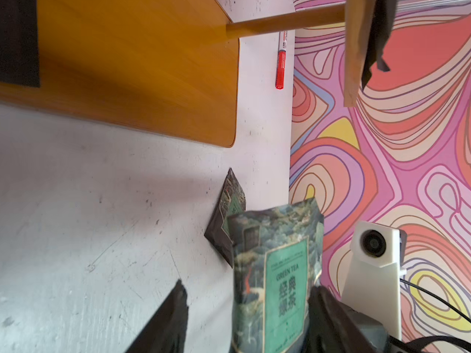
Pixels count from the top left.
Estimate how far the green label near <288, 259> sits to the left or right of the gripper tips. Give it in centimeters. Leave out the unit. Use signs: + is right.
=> +1.8
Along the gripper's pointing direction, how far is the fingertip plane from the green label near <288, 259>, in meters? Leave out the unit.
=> 0.021
